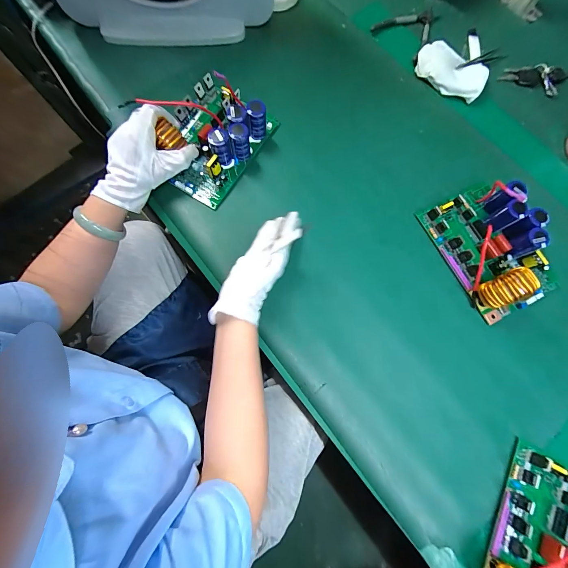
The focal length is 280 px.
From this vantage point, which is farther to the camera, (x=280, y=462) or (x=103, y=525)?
(x=280, y=462)

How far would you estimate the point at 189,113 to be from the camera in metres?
0.460

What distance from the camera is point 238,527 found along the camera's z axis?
0.258 m

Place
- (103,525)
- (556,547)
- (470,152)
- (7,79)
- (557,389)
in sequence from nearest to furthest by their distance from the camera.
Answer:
(103,525) → (556,547) → (557,389) → (470,152) → (7,79)

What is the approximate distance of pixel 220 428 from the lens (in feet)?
1.118

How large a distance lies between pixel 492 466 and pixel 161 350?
51.1cm

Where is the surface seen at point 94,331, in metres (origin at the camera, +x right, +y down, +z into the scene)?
(-0.325, 0.081, 0.487)

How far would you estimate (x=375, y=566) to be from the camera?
2.907 feet

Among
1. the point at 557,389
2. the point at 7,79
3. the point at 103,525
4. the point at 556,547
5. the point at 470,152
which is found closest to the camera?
the point at 103,525

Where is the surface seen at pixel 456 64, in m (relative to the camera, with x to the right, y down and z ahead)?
(0.313, -0.398, 0.514)

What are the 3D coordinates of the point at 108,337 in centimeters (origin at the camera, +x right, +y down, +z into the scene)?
(-29.3, 8.9, 47.4)

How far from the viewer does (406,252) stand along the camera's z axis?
0.442 meters

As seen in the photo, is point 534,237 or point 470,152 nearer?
point 534,237

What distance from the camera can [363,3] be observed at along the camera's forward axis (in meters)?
0.591

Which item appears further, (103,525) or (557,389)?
(557,389)

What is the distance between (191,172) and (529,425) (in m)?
0.602

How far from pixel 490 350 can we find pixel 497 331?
3.0 cm

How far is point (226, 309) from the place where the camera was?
33.0 cm

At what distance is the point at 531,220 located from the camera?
1.302 ft

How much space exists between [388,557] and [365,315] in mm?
973

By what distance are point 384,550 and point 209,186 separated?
1.200 m

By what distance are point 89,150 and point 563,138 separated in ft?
3.751

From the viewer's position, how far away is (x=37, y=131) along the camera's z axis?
0.683 meters
